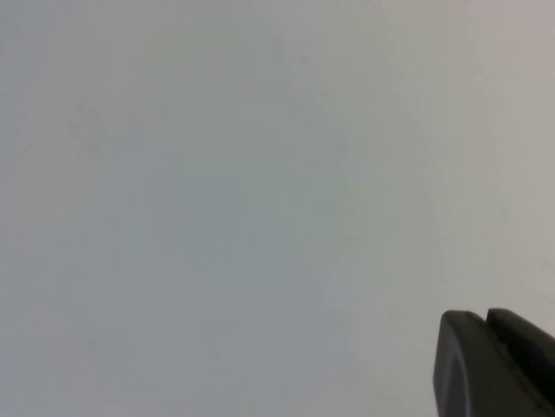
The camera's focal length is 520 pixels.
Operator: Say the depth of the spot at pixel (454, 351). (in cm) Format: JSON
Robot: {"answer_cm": 10}
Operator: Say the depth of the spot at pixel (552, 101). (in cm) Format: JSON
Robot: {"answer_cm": 32}
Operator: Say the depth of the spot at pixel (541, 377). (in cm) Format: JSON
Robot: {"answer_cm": 9}
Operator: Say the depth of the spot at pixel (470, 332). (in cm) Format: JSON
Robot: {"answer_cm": 10}
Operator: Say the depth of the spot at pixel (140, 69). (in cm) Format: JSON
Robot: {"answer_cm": 32}
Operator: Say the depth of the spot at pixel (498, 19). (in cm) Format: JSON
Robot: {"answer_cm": 32}
